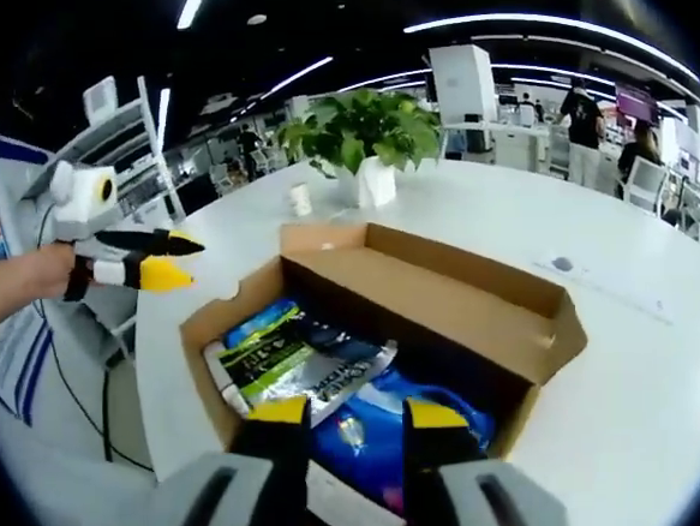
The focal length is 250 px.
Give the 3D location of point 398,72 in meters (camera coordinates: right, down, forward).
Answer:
(1.150, -4.807, 4.938)

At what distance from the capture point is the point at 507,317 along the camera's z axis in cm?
19.9

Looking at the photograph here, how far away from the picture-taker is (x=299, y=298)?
1.009 feet

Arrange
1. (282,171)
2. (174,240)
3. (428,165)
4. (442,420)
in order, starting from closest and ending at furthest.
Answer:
1. (442,420)
2. (174,240)
3. (428,165)
4. (282,171)

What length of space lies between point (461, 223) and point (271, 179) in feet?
3.895

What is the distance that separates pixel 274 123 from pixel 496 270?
7157 millimetres

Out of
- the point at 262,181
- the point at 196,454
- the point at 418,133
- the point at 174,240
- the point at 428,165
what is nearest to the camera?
the point at 196,454

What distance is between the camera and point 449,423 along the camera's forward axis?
76mm

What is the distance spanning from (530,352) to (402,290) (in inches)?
5.07

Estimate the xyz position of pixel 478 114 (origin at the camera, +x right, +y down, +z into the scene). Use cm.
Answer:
(258.3, -310.4, 405.4)

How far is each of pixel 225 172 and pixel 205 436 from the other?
549.3 cm

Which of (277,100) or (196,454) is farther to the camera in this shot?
(277,100)

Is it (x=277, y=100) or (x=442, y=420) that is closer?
(x=442, y=420)

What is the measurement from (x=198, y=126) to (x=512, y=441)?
23.262 feet

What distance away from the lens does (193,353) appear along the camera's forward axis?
0.216 m

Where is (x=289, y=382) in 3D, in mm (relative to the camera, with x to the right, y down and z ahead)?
(-48, 93, 178)

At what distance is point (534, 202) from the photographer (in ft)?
1.618

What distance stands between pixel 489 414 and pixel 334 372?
0.383 ft

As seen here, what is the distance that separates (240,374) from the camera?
20.3 cm

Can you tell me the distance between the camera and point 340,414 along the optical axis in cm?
14.3

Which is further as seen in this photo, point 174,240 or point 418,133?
point 418,133

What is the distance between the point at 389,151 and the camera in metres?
0.480

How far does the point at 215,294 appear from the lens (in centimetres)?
43.5
